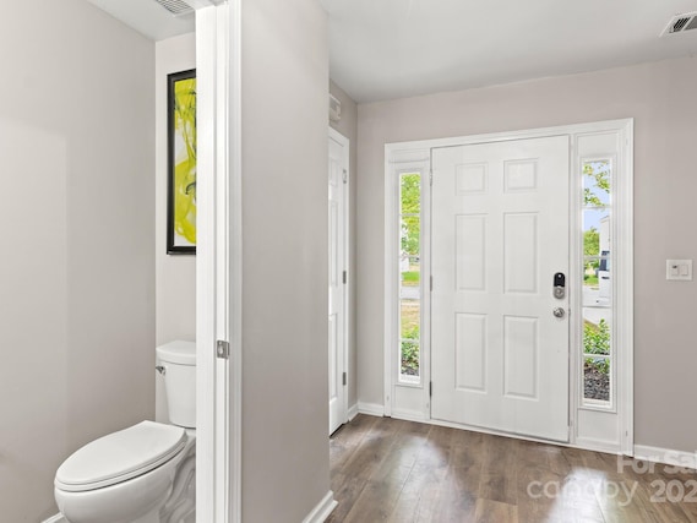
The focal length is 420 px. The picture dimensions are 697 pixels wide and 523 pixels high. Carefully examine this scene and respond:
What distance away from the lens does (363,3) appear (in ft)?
6.62

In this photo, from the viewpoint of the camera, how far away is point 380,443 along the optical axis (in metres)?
2.79

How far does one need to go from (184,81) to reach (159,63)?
235 millimetres

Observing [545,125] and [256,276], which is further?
[545,125]

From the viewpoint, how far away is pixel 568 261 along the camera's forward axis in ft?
9.11

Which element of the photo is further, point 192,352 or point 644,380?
point 644,380

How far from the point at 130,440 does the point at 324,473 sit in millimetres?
886

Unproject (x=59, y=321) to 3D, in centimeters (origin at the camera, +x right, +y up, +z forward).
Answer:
(-137, -28, 202)

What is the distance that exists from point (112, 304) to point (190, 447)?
0.88 m

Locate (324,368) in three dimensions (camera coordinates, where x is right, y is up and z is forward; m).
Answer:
(-0.12, -0.53, 2.09)

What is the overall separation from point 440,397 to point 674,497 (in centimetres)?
139

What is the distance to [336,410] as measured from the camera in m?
2.99

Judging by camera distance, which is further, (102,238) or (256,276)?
(102,238)

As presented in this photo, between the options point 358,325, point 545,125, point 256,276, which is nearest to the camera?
point 256,276

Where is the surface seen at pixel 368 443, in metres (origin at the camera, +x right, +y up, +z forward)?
(0.13, -1.20, 2.80)

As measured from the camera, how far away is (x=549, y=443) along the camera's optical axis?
280 centimetres

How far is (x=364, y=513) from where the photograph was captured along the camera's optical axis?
205 centimetres

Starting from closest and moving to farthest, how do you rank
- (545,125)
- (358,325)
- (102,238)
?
1. (102,238)
2. (545,125)
3. (358,325)

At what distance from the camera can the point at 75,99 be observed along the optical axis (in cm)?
209

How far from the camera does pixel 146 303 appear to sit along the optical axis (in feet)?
8.04

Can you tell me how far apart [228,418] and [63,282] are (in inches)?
47.6

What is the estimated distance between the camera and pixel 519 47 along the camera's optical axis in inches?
95.1

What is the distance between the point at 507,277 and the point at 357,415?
154 centimetres
